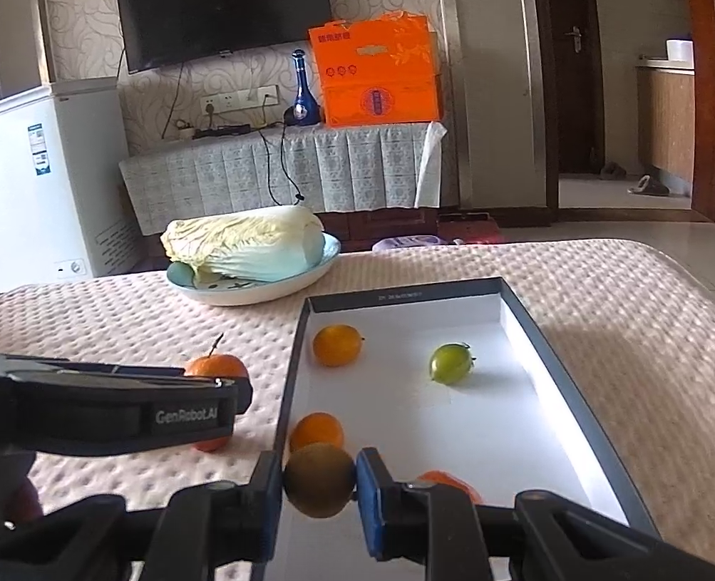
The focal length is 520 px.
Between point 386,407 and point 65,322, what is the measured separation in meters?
0.426

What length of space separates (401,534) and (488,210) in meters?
2.272

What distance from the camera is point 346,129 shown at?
179.0 cm

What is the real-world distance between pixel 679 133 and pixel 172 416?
333.3 centimetres

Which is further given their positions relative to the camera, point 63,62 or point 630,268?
point 63,62

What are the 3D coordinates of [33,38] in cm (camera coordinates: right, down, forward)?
(-153.1, -127.3, 201.6)

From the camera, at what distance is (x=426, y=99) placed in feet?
5.672

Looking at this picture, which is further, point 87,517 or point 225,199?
point 225,199

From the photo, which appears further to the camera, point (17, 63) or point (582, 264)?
point (17, 63)

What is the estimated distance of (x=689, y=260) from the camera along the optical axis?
6.159 feet

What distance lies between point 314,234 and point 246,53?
183.6 cm

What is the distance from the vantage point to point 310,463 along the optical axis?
127mm

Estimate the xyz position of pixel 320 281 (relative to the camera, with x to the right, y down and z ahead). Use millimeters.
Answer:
(-41, -10, 588)

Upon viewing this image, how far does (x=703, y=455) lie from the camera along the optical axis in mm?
271

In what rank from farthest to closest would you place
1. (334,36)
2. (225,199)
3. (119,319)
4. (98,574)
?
(225,199), (334,36), (119,319), (98,574)

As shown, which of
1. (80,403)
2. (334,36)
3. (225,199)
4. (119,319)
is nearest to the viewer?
(80,403)

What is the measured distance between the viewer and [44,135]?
1.615 metres

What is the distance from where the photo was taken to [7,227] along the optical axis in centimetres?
176.2

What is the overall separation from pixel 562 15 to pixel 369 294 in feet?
11.135

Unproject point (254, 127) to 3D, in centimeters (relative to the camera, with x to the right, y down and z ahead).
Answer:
(-42.8, -70.6, 217.1)

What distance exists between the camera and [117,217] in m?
2.035

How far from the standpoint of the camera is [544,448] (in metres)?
0.301

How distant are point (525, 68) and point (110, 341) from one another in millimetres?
2052
